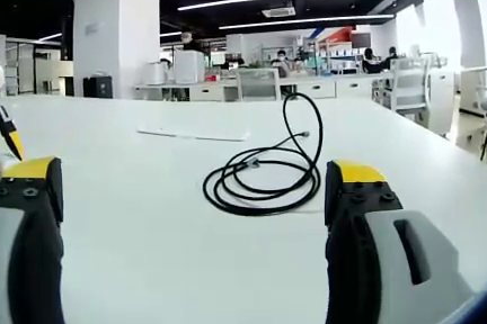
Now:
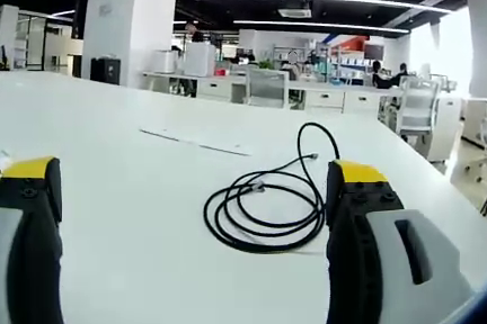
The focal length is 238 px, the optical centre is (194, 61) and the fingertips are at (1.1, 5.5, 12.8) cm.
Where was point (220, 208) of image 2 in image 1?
[218, 184]
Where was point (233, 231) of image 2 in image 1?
[232, 200]
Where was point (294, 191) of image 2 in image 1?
[288, 163]
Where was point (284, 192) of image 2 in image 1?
[279, 165]
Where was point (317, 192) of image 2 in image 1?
[310, 161]
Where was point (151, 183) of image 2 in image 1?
[151, 172]
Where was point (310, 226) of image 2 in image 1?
[307, 188]
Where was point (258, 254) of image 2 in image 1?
[257, 217]
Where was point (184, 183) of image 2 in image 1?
[181, 170]
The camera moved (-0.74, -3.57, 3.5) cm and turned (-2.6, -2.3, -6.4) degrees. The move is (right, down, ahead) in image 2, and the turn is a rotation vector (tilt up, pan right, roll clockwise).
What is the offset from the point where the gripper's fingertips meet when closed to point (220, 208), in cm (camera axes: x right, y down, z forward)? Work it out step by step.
Same point in image 1: (218, 184)
Lens distortion: too large to triangulate
Depth ≈ 26.6 cm
Right of the camera ≈ 3.4 cm
Down from the camera ≈ 19.3 cm
Offset = (right, down, depth) - fingertips = (3.4, 19.3, 26.6) - (1.1, 5.5, 12.8) = (2.3, 13.8, 13.8) cm
Is that point where the fingertips would close? no
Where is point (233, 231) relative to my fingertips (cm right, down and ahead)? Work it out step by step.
Same point in image 1: (232, 200)
Lens distortion: too large to triangulate
Depth ≈ 22.2 cm
Right of the camera ≈ 4.6 cm
Down from the camera ≈ 19.8 cm
Offset = (right, down, depth) - fingertips = (4.6, 19.8, 22.2) - (1.1, 5.5, 12.8) = (3.5, 14.3, 9.4) cm
Is that point where the fingertips would close? no
